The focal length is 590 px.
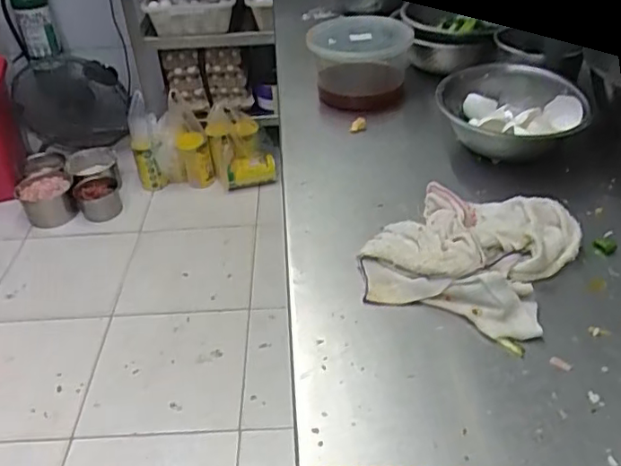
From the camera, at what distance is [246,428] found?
137.8cm

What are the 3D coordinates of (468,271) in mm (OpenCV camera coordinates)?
(139, 33, 520)

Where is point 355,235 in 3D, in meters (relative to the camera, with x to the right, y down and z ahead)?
(0.047, 0.002, 0.616)

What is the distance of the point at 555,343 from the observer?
1.604 feet

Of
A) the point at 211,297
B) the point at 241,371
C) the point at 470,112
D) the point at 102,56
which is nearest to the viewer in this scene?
the point at 470,112

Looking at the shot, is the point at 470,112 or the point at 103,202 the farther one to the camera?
the point at 103,202

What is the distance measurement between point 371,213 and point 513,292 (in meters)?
0.189

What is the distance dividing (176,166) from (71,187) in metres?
0.361

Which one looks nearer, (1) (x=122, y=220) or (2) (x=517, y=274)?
(2) (x=517, y=274)

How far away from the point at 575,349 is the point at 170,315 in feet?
4.415

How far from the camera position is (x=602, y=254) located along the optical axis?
57.3cm

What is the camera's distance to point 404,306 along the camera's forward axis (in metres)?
0.532

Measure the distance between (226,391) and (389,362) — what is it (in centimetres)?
105.8

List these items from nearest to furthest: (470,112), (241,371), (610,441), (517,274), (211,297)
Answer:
(610,441), (517,274), (470,112), (241,371), (211,297)

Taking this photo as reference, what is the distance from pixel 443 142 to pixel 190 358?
3.398 ft

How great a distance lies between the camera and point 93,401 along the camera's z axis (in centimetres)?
146.0

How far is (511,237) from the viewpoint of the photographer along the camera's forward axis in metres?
0.565

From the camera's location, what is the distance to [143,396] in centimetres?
147.2

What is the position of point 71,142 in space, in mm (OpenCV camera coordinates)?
(-906, -342, 2244)

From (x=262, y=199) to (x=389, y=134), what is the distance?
126.1 centimetres

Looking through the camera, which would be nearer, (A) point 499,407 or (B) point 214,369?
(A) point 499,407

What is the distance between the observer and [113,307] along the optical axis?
1705 mm

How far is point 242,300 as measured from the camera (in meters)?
1.713
